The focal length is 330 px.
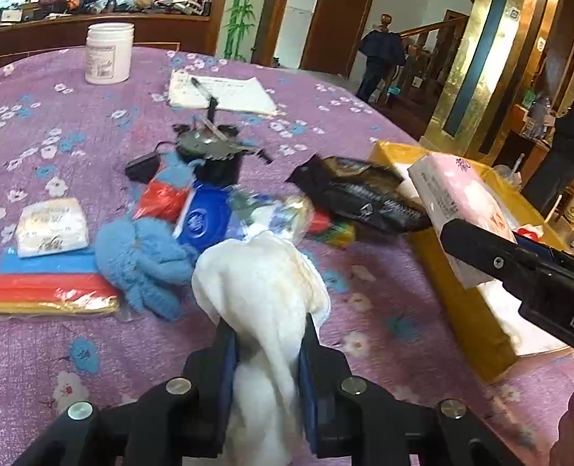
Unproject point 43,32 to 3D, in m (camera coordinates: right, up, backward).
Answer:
(-0.847, 0.726, -0.746)

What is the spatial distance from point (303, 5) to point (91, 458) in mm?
5210

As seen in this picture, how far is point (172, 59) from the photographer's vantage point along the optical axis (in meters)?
0.598

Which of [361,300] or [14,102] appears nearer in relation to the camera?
[361,300]

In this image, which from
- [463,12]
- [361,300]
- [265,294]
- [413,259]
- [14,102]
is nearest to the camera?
[265,294]

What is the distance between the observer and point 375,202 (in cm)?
26.6

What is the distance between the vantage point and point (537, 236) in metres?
0.300

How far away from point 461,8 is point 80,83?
552.6 cm

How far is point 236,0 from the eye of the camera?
112.3 cm

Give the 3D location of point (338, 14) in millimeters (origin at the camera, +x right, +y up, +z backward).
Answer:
(849, 3370, -4191)

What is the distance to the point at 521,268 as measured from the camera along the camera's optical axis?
111 millimetres

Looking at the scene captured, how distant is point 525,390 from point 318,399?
9.22 inches

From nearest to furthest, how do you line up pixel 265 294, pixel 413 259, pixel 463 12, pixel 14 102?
pixel 265 294
pixel 413 259
pixel 14 102
pixel 463 12

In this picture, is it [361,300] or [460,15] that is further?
[460,15]

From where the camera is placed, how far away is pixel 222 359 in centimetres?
8.6

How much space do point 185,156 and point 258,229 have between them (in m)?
0.085

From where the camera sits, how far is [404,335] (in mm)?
213

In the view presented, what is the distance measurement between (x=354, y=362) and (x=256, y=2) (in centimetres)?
146.4

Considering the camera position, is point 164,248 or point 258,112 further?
point 258,112

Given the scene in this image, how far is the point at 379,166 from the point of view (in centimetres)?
25.6

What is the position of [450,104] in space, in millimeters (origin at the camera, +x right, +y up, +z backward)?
(1171, 905, -1984)

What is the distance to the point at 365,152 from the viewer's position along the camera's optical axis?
0.470m

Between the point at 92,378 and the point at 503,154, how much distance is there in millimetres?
2691
